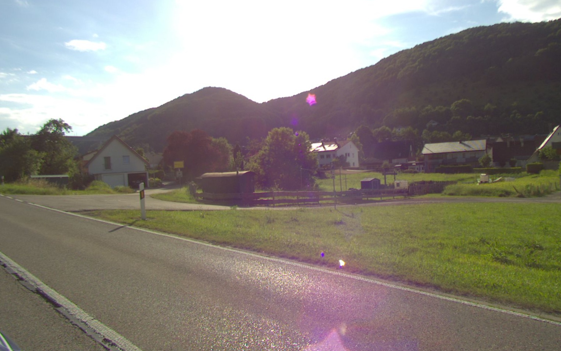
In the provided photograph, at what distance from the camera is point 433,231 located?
436 inches

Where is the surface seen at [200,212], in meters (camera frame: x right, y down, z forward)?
(-3.51, 1.57, 16.43)

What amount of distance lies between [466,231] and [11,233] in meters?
12.2

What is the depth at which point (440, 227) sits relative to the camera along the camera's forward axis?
11800 mm

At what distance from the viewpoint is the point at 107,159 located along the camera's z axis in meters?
61.7

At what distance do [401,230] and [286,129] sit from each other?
4373cm

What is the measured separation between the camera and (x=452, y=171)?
75.7 metres

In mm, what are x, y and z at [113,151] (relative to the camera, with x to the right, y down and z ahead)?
(-27099, -3881, 61442)

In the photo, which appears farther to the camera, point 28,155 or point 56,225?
point 28,155

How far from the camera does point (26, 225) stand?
10.8 meters

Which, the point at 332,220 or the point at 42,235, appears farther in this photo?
the point at 332,220

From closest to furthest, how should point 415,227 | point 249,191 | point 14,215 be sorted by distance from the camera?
point 415,227 → point 14,215 → point 249,191

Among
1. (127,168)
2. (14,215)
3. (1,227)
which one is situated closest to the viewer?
(1,227)

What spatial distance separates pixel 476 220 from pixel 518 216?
3029mm

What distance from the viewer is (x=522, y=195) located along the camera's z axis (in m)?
32.1

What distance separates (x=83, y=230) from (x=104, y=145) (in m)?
56.5

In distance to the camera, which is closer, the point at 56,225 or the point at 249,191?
the point at 56,225

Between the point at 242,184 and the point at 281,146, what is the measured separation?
91.5 feet

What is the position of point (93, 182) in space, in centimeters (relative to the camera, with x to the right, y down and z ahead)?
(-2354, 77, 4803)

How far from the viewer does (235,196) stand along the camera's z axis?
2394 centimetres

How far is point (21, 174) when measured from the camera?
38631 millimetres

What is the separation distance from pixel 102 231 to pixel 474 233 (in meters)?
9.94

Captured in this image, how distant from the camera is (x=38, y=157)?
39769 mm
